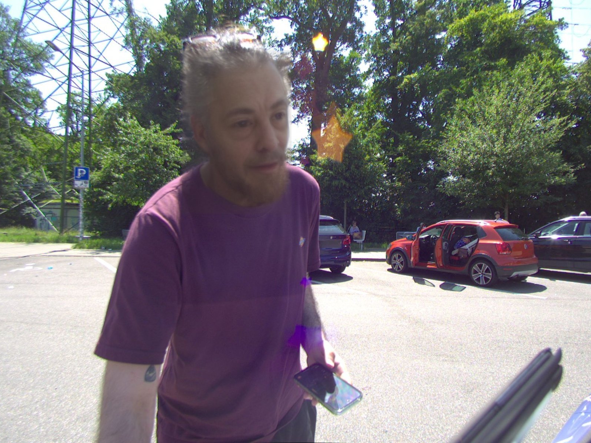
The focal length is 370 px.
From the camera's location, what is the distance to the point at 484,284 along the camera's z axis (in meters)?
7.96

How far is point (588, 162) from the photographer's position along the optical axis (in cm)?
1833

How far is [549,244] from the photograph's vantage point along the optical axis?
9168 mm

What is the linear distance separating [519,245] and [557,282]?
5.05ft

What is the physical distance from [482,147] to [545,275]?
8.50 meters

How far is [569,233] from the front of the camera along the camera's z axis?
997 cm

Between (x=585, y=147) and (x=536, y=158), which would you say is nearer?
(x=536, y=158)

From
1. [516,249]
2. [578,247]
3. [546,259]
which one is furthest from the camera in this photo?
[546,259]

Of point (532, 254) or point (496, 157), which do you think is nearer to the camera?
point (532, 254)

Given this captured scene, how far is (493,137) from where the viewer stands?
16260 millimetres

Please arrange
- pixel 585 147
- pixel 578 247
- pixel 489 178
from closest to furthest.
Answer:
pixel 578 247
pixel 489 178
pixel 585 147

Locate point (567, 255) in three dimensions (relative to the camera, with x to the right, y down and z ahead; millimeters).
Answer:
(7435, 828, 8844)

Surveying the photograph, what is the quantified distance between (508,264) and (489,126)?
11.5m

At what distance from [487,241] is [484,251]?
219mm

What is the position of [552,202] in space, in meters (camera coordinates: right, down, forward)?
(15.76, -1.06, 19.87)

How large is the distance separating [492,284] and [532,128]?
45.9 ft

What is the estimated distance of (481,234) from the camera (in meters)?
8.27

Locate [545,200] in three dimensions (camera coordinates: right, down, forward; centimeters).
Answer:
(1257, -97, 1629)

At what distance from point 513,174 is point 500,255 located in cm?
1027

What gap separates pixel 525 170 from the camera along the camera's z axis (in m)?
17.2

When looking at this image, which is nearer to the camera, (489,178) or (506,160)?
(506,160)

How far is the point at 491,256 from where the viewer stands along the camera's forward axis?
791cm

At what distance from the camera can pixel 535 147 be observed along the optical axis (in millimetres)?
14877
